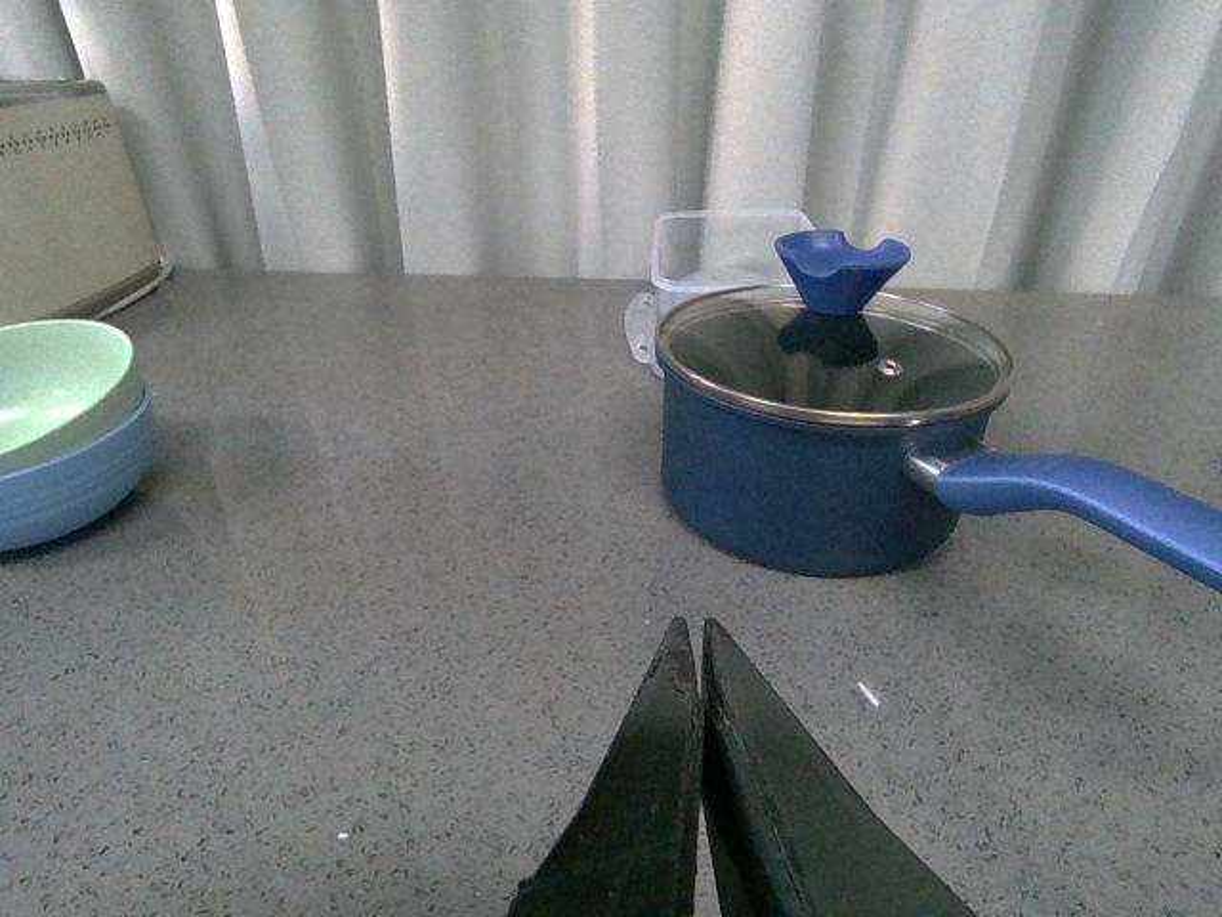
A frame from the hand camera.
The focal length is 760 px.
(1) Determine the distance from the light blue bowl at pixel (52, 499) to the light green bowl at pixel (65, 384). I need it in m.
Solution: 0.114 m
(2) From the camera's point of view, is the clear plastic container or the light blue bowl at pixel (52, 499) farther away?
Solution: the clear plastic container
